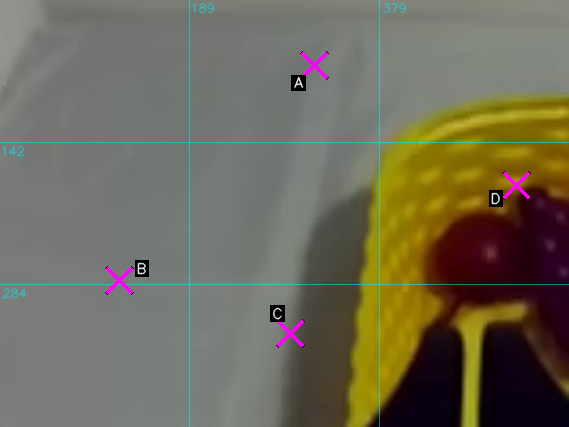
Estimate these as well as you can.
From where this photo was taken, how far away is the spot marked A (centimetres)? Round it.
62
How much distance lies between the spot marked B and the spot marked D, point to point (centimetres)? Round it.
26
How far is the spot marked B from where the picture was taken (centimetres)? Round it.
54
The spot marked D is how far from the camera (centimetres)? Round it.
46
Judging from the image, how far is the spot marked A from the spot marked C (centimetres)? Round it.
22
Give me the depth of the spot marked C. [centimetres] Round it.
49
